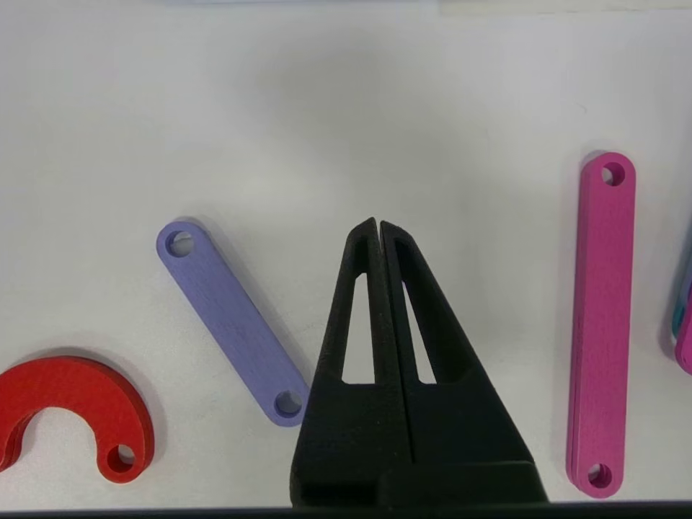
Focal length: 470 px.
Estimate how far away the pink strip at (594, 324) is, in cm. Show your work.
Real size: about 2.0 cm
Edges: (572, 323), (630, 326)
Size in pixels = sqrt((630 - 572)^2 + (326 - 323)^2) = 58 px
Distance = focal length * real size / size in pixels = 470 * 2.0 / 58 = 16.2 cm
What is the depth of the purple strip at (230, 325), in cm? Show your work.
Real size: about 1.9 cm
Edges: (213, 337), (257, 308)
Size in pixels = sqrt((257 - 213)^2 + (337 - 308)^2) = 53 px
Distance = focal length * real size / size in pixels = 470 * 1.9 / 53 = 16.8 cm
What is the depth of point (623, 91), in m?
0.18
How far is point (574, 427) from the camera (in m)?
0.17
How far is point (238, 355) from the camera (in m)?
0.17
